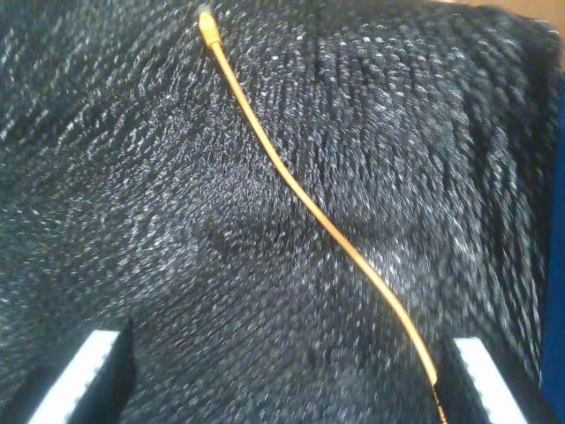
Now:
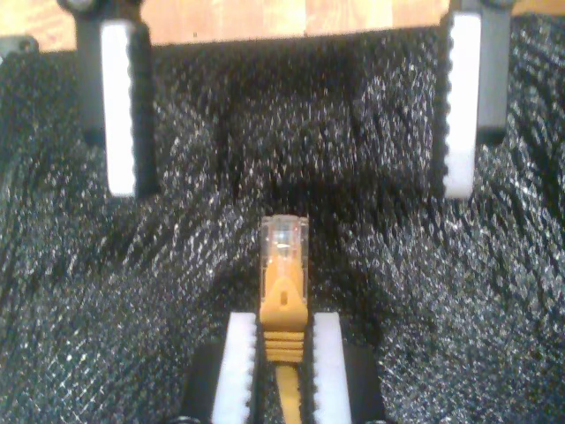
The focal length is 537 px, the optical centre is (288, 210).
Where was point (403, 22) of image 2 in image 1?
out of view
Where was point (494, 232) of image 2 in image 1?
[425, 192]
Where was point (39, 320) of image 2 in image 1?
out of view
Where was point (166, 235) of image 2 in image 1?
[110, 121]
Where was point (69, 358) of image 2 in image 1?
out of view
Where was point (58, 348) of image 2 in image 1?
out of view
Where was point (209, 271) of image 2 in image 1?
[145, 166]
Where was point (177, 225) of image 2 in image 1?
[123, 114]
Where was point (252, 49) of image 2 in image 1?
out of view
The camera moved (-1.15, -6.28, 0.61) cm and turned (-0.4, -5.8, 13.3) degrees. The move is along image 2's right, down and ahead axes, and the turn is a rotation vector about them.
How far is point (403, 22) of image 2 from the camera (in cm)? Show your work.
Same point in image 1: out of view, so can't triangulate
Depth ≈ 55.1 cm
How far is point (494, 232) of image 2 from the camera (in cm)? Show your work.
Same point in image 1: (425, 192)
Lens distortion: small
Without the rotation = (425, 192) rotated by (0.4, 5.8, -13.3) degrees = (476, 149)
Disparity in y = 149 − 232 = -83 px
Pixels from centre = 149 − 210 = -61 px
Depth = (focal length × move down − pixels from centre × move ahead) / disparity = (537 × (-6.28) − (-61) × 0.61) / (-83) = (-3372.36 − (-37.21)) / (-83) = -3335.15 / (-83) = 40.2 cm
